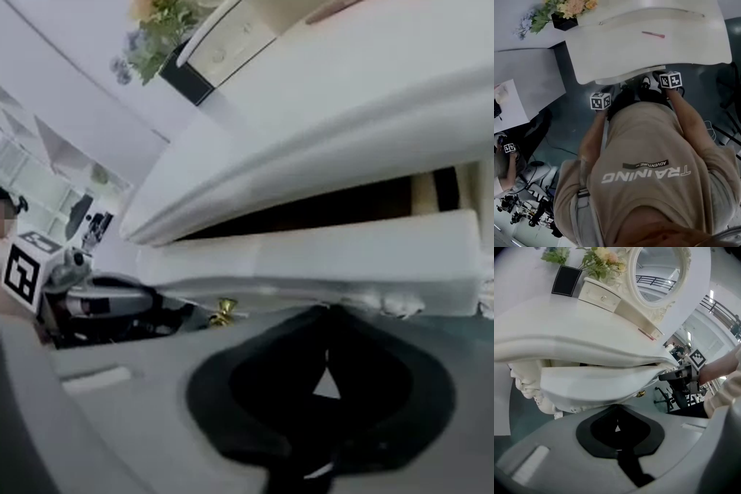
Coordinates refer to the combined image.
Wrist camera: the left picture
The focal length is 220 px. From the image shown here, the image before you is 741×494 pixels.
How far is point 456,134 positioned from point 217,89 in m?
0.484

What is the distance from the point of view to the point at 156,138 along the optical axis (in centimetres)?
94.6

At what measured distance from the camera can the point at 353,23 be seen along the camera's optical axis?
8.5 centimetres

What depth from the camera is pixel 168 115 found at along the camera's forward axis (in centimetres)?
79.4

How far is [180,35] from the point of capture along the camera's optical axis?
34.0 centimetres

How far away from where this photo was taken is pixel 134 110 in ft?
2.789

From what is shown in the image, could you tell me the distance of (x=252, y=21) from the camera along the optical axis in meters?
0.229

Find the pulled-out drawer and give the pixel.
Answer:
(342, 257)

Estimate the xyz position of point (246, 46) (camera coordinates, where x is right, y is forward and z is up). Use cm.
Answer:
(-2.6, 26.7, 30.9)

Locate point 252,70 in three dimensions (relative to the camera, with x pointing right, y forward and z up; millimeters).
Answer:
(-9, 218, 208)

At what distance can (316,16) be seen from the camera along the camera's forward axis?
12.3 centimetres

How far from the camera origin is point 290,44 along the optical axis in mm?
163
